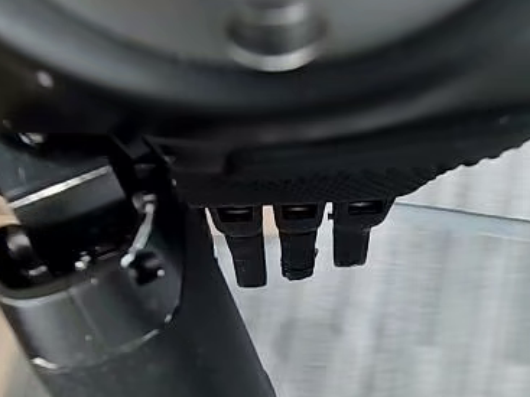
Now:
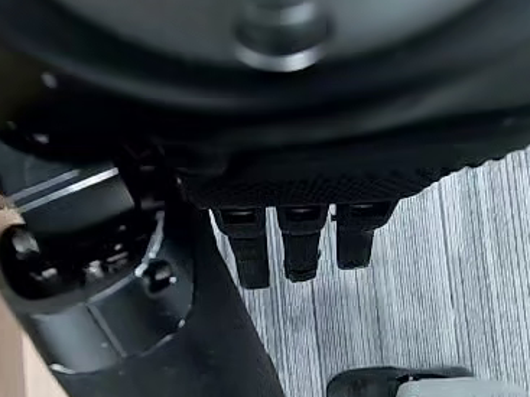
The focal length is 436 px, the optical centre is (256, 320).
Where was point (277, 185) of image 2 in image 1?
on the gripper
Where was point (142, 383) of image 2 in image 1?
on the gripper
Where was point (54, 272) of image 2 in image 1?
on the gripper
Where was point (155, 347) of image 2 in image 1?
on the gripper
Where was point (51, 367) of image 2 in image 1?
on the gripper
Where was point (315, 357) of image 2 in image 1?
out of view
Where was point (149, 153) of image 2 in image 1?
on the gripper
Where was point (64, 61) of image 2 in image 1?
on the gripper
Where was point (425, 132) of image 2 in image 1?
on the gripper
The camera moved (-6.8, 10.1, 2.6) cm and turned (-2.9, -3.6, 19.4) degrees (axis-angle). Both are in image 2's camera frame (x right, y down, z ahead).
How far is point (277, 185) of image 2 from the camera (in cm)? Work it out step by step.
Same point in image 1: it moves with the camera, so can't triangulate
Estimated depth ~ 6.5 cm
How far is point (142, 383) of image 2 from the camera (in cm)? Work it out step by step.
Same point in image 1: it moves with the camera, so can't triangulate
Estimated depth ~ 6.4 cm
